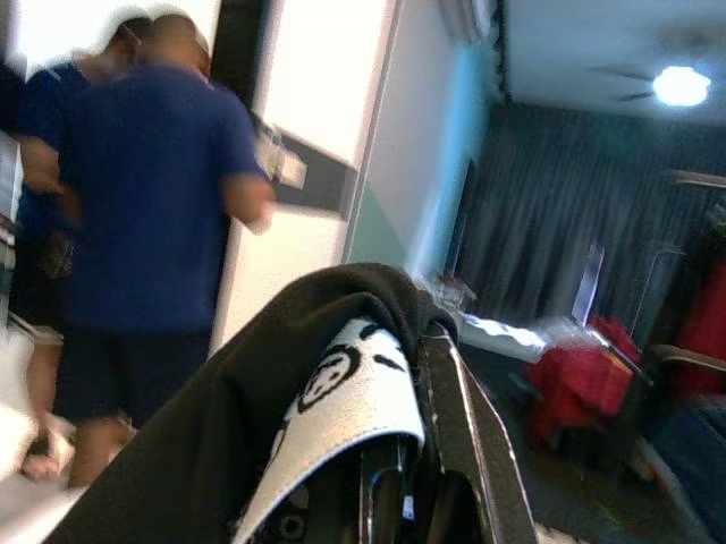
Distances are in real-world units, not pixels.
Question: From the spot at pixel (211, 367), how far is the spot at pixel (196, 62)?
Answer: 1.146 m

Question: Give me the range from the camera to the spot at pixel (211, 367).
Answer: 0.090 m

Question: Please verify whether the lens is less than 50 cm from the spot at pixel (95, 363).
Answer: nope

